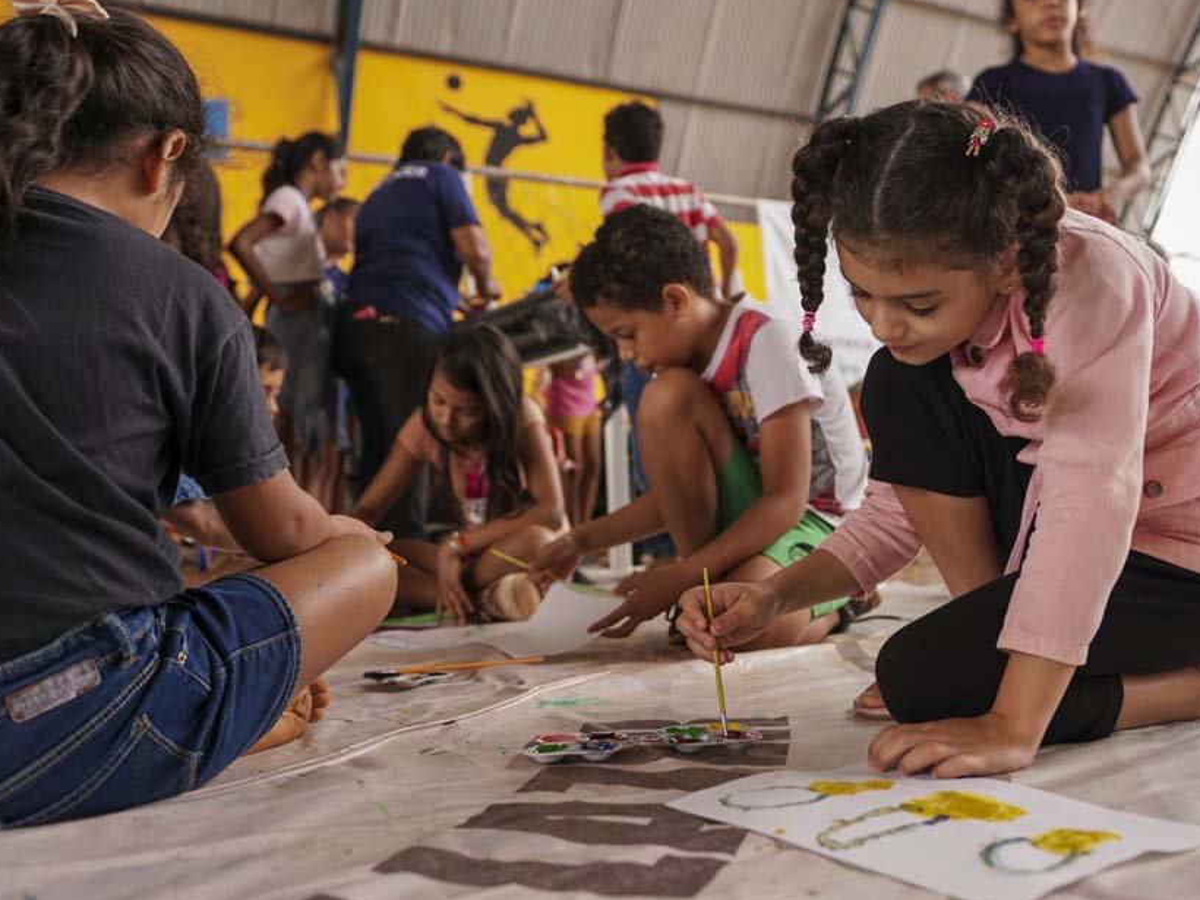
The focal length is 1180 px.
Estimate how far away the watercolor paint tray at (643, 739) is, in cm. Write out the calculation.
Opposite edges: (523, 753), (754, 729)
Actual span ~ 23.8 cm
Span in pixels = sqrt((754 - 523)**2 + (753 - 729)**2) = 232 px
Distance = focal length * actual span / span in pixels = 1180 * 23.8 / 232 = 121.1 cm
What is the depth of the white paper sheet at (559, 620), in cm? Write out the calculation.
Opposite edges: (479, 640), (622, 601)
Actual span ~ 26.7 cm
Span in pixels = sqrt((622 - 479)**2 + (640 - 601)**2) = 148 px
Distance = focal length * actual span / span in pixels = 1180 * 26.7 / 148 = 212.9 cm
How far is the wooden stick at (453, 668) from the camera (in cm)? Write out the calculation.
Opposite edges: (362, 674), (543, 661)
Actual span ~ 27.7 cm
Span in pixels = sqrt((543 - 362)**2 + (674 - 661)**2) = 181 px
Distance = focal length * actual span / span in pixels = 1180 * 27.7 / 181 = 180.6 cm
